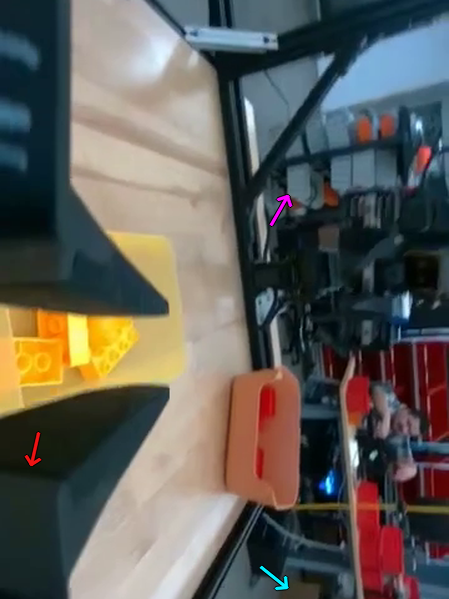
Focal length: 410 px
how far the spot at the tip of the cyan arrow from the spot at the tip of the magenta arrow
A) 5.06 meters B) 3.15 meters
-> B
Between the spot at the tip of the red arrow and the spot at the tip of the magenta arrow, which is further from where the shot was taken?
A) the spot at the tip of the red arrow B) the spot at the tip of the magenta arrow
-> B
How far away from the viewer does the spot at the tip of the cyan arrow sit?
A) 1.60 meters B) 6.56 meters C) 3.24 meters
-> C
